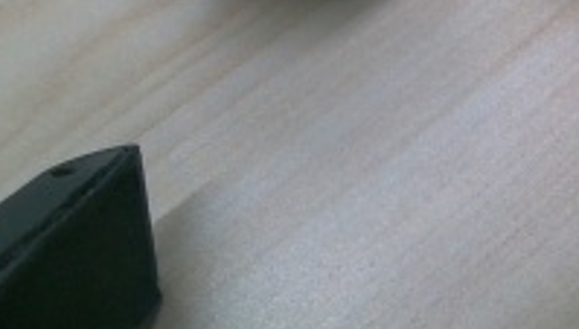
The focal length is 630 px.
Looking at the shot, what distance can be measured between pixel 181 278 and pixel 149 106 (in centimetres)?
3.3

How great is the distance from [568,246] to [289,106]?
2.12 inches

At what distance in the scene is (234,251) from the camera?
0.350ft

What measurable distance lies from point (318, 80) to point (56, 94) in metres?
0.048

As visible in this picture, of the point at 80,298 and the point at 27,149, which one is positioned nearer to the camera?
the point at 80,298

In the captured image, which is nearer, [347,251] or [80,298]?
[80,298]

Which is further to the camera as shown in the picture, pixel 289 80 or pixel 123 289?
pixel 289 80

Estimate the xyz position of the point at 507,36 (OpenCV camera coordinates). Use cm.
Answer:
(4.1, -2.4, 11.4)

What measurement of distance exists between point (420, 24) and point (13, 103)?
7.6 centimetres

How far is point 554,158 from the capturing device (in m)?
0.103

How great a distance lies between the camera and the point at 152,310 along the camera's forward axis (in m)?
0.104

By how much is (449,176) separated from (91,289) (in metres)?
0.058

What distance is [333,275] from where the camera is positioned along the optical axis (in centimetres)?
10.2

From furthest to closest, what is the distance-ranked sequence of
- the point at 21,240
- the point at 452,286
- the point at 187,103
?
the point at 187,103
the point at 452,286
the point at 21,240

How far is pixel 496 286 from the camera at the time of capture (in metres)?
0.097

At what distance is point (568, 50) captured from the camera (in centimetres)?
11.1

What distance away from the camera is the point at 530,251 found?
9.8 centimetres

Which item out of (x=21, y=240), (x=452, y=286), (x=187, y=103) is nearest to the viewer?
(x=21, y=240)

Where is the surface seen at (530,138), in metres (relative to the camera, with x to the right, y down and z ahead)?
(0.042, -0.004, 0.106)

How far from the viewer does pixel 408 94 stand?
11.3 centimetres

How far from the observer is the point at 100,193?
0.081 m

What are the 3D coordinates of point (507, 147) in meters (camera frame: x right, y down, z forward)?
(0.038, -0.003, 0.106)
